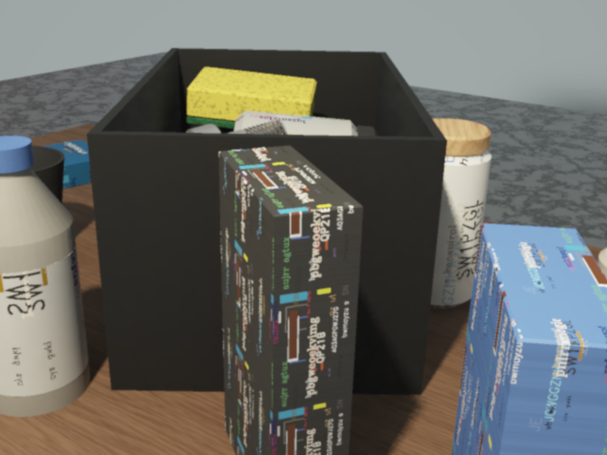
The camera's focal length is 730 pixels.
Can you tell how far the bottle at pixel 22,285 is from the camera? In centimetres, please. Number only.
40.7
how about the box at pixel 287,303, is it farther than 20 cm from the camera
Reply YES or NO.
YES.
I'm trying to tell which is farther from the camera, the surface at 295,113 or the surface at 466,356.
surface at 295,113
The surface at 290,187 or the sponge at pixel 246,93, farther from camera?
sponge at pixel 246,93
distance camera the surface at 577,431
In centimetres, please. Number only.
20.5
